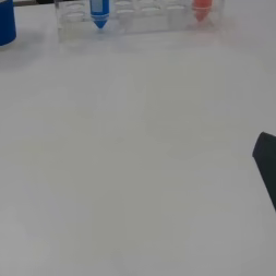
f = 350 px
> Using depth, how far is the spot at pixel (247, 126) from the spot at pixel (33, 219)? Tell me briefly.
Roughly 227 mm.
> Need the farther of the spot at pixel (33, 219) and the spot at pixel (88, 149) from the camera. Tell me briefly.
The spot at pixel (88, 149) lies farther out.
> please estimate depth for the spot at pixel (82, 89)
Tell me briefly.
About 415 mm.
